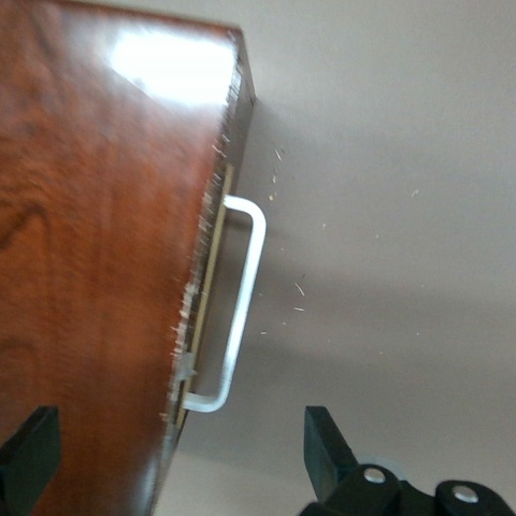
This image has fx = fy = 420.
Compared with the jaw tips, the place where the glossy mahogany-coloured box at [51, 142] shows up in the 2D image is higher.
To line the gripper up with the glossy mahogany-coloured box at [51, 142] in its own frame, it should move 0.080m to the left and 0.124m up.
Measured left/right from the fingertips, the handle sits 0.012m to the right.
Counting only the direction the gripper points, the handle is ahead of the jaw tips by 0.163m.
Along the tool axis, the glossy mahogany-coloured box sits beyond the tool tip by 0.084m.
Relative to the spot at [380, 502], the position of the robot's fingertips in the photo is higher.
